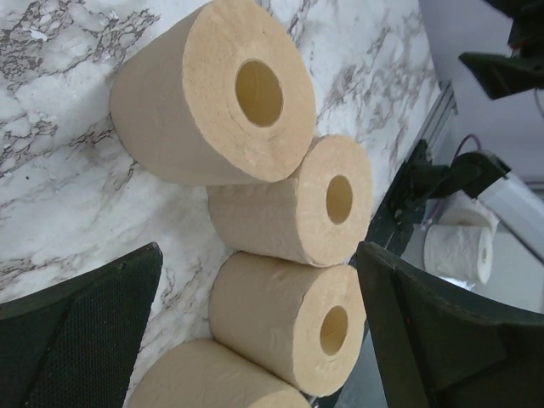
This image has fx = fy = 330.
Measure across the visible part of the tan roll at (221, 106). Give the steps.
Actual size ≈ 13.9 cm
Edges: (140, 163), (298, 53)
Apparent size = √((298 - 140)² + (163 - 53)²) = 193 px
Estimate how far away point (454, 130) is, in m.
0.802
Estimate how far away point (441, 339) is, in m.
0.077
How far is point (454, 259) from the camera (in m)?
0.645
